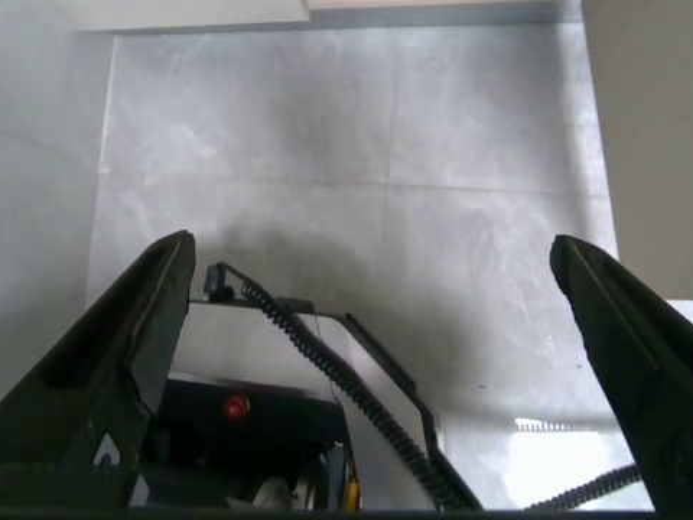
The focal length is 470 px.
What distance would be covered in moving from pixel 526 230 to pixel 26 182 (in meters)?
0.779

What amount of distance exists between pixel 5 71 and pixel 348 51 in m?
0.516

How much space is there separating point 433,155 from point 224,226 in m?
0.375

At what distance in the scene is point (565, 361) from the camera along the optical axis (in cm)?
68.5

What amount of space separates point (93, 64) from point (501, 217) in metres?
0.743

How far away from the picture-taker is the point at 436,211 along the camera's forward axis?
73.7 cm

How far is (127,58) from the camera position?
2.809 feet

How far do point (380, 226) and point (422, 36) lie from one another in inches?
12.20

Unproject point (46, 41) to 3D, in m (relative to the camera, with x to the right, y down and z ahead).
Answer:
(-0.471, -0.345, 0.732)

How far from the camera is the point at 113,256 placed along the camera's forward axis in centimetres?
87.6

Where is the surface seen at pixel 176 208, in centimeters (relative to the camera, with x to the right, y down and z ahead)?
(-30.5, -9.3, 84.7)

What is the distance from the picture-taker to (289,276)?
31.12 inches

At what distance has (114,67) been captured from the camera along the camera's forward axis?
0.862 meters

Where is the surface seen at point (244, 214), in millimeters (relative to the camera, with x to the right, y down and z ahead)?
(-175, -79, 815)

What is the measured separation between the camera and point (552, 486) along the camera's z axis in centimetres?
69.2

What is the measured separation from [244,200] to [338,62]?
0.914ft

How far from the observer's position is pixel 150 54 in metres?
0.848

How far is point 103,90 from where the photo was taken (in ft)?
2.802
